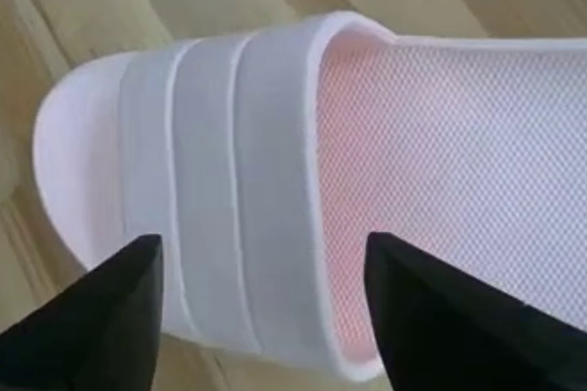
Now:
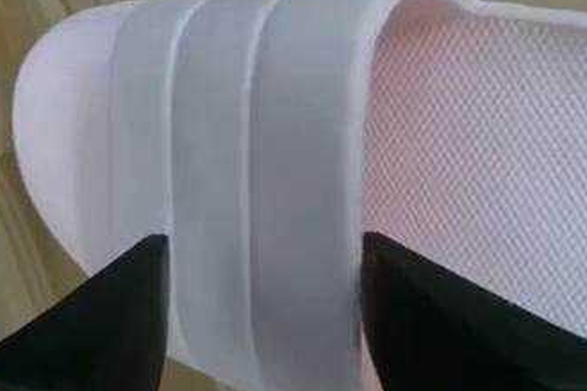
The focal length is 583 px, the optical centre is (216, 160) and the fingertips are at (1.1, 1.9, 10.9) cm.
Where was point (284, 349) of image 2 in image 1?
[274, 309]
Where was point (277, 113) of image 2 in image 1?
[254, 133]
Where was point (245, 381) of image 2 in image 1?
[240, 340]
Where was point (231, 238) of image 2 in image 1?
[225, 234]
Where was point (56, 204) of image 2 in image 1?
[73, 224]
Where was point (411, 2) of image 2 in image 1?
[341, 39]
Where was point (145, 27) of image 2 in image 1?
[145, 67]
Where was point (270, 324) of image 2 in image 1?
[261, 294]
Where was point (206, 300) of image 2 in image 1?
[207, 276]
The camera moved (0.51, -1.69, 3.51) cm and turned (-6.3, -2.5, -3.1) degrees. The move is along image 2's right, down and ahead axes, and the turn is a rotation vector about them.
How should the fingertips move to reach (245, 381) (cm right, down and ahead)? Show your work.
Match in image 1: (240, 340)
Lens distortion: small
With the camera's turn undone = (240, 340) rotated by (6.3, 2.5, 3.1) degrees = (257, 274)
Shift in y = 274 - 381 = -107 px
Pixels from centre = 274 - 160 = 114 px
Depth = (focal length * move down - pixels from centre * move ahead) / shift = (583 * (-1.69) - 114 * 3.51) / (-107) = (-985.27 - 400.14) / (-107) = -1385.41 / (-107) = 12.9 cm
Right of the camera = (x - centre x) * depth / focal length = (245 - 216) * 12.9 / 583 = 0.6 cm
Down from the camera = (y - centre y) * depth / focal length = (381 - 160) * 12.9 / 583 = 4.9 cm
From the fingertips = (right, down, depth) - fingertips = (0.6, 4.9, 12.9) - (1.1, 1.9, 10.9) = (-0.5, 3.0, 2.0) cm
Would the fingertips close on that exact spot? no
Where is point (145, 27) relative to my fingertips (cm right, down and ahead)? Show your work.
Match in image 1: (145, 67)
Lens distortion: small
With the camera's turn undone = (145, 67) rotated by (6.3, 2.5, 3.1) degrees = (176, -3)
Shift in x = 176 - 145 = 31 px
Pixels from centre = 176 - 216 = -40 px
Depth = (focal length * move right - pixels from centre * move ahead) / shift = (583 * 0.51 - (-40) * 3.51) / 31 = (297.33 - (-140.4)) / 31 = 437.73 / 31 = 14.1 cm
Right of the camera = (x - centre x) * depth / focal length = (145 - 216) * 14.1 / 583 = -1.7 cm
Down from the camera = (y - centre y) * depth / focal length = (27 - 160) * 14.1 / 583 = -3.2 cm
From the fingertips = (right, down, depth) - fingertips = (-1.7, -3.2, 14.1) - (1.1, 1.9, 10.9) = (-2.8, -5.1, 3.2) cm
Would the fingertips close on that exact spot? no
